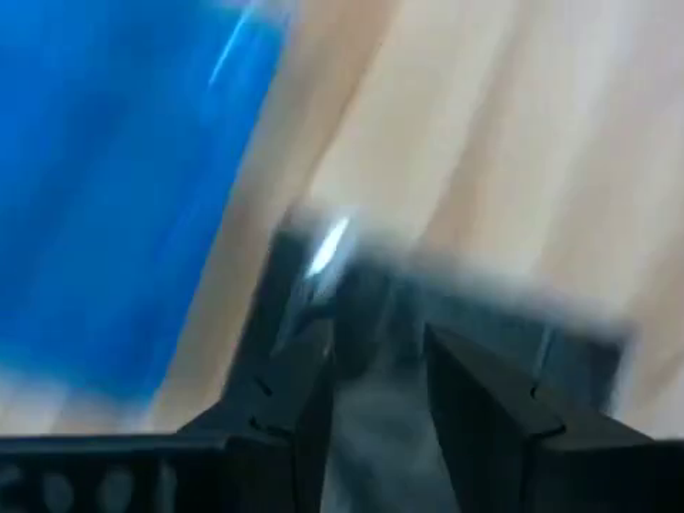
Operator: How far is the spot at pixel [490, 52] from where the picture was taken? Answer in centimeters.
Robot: About 19.1 cm.
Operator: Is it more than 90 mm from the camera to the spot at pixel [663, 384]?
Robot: Yes.
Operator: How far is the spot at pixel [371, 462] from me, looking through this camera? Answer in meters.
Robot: Around 0.179 m.
